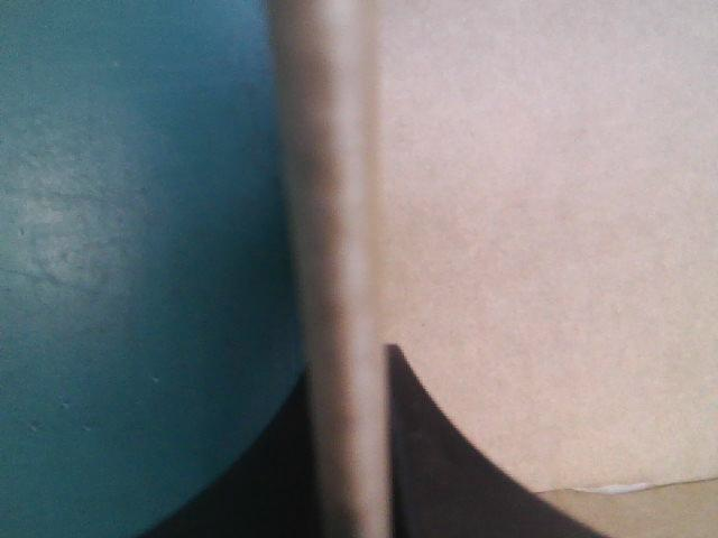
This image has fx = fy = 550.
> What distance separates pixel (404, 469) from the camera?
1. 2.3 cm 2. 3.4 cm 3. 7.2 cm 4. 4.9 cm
3. 7.2 cm
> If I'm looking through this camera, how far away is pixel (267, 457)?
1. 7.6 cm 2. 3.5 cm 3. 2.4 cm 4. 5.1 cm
1. 7.6 cm
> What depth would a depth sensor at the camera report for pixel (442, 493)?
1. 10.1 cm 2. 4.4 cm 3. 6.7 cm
3. 6.7 cm
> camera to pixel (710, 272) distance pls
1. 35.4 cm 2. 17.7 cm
2. 17.7 cm
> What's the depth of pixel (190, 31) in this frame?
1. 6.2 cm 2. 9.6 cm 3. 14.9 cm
3. 14.9 cm
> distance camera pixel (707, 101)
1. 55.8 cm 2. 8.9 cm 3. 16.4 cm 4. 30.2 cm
3. 16.4 cm
